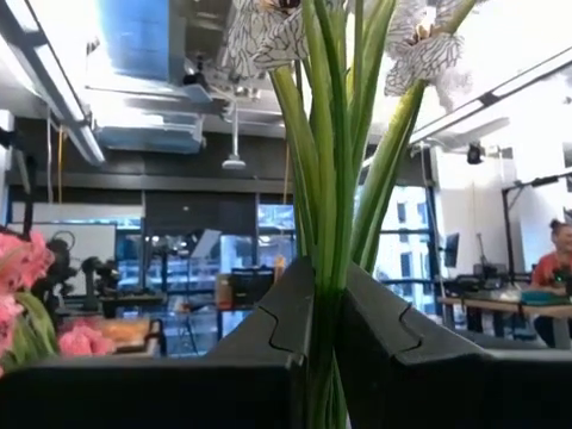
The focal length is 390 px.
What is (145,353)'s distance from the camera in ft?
5.30

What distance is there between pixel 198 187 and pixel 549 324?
373.1 cm

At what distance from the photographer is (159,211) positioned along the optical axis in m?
4.65

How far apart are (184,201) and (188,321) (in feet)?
4.84

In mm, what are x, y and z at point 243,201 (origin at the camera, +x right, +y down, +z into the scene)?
(-536, -163, 4931)

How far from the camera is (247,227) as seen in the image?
4844 mm

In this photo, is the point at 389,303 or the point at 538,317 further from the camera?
the point at 538,317

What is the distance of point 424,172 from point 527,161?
4.186 feet

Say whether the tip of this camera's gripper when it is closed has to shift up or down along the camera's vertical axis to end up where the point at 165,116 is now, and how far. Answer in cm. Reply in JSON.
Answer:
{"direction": "up", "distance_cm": 101.5}

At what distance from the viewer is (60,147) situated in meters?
4.36

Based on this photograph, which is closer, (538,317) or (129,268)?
(538,317)

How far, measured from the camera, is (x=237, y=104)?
3.81 meters

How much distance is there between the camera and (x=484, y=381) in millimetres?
36

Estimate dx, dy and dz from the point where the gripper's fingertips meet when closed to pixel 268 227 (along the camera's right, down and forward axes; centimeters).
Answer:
(-23.0, 13.7, 480.5)

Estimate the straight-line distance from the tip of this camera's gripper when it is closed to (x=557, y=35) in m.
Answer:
2.95

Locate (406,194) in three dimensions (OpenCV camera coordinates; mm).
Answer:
(1696, -279, 5398)

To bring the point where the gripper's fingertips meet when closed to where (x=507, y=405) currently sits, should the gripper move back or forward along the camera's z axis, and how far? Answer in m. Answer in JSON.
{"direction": "back", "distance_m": 0.073}

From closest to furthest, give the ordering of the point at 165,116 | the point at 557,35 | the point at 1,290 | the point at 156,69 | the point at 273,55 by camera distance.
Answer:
the point at 273,55 → the point at 1,290 → the point at 557,35 → the point at 156,69 → the point at 165,116

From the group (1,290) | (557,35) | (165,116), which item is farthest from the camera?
(165,116)

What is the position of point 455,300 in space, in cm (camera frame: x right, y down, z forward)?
(158.3, 80.3, 357.7)

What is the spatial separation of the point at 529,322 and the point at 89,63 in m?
4.08

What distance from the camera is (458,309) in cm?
364.4

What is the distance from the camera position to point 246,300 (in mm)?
4039

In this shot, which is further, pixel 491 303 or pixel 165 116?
pixel 165 116

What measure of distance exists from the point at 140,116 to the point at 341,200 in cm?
411.3

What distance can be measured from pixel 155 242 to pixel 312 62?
4708 millimetres

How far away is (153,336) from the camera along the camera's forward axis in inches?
75.18
